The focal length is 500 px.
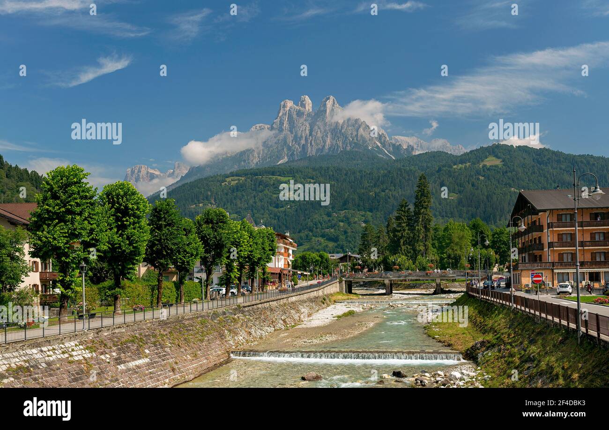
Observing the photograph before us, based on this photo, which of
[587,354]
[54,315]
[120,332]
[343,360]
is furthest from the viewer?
[54,315]

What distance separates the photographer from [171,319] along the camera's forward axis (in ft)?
158

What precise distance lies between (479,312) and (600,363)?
42842 millimetres

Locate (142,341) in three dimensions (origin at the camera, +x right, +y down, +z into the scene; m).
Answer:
(-13.09, 10.19, 40.41)

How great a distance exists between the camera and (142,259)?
181 ft

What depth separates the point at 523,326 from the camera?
41031mm

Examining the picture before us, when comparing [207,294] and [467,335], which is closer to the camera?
[467,335]

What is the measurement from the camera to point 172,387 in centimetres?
3669

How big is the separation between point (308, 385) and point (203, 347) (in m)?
14.5

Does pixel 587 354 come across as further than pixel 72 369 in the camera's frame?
No

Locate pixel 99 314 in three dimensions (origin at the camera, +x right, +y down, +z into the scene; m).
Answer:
(-20.85, 10.13, 50.72)

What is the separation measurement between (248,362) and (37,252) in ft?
69.1

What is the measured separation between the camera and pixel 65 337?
3347 cm

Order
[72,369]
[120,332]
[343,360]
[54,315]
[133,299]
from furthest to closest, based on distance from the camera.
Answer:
[133,299], [54,315], [343,360], [120,332], [72,369]

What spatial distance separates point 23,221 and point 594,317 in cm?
6634

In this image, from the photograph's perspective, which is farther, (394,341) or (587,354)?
(394,341)

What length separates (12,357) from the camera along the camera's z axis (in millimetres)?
28906

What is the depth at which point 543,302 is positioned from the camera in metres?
38.4

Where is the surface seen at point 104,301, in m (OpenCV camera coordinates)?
(-26.97, 11.61, 67.31)

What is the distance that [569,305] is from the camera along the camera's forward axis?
50875mm

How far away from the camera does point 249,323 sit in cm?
6319

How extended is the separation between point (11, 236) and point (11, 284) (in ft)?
16.7

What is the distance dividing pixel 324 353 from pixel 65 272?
81.1 ft
